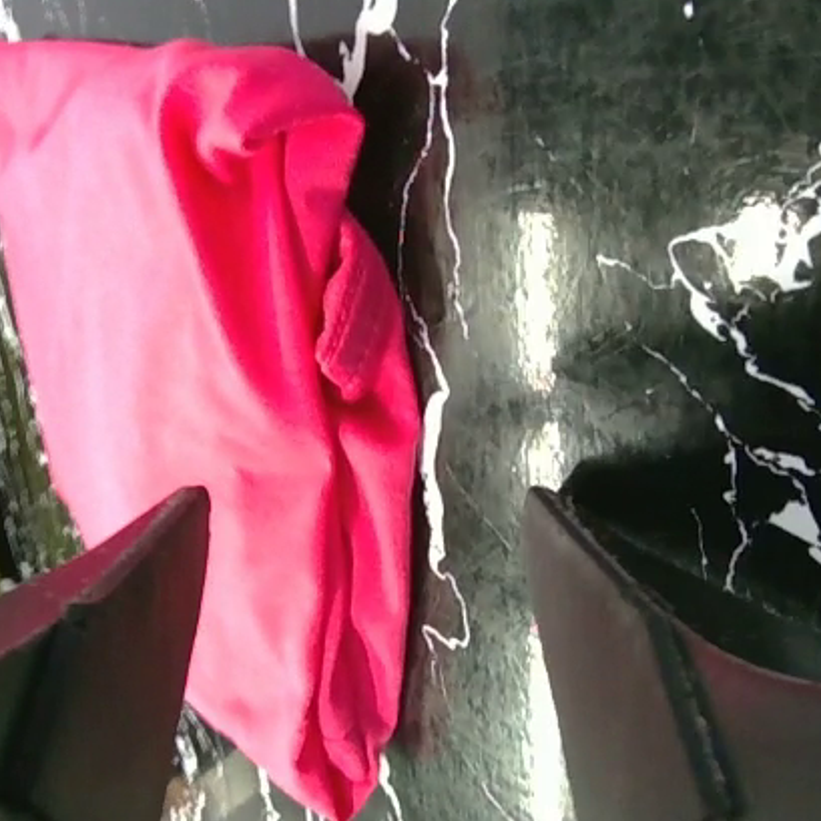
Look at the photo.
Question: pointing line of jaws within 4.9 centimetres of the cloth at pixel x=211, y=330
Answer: Yes

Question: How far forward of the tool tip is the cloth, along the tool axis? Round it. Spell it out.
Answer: Four centimetres

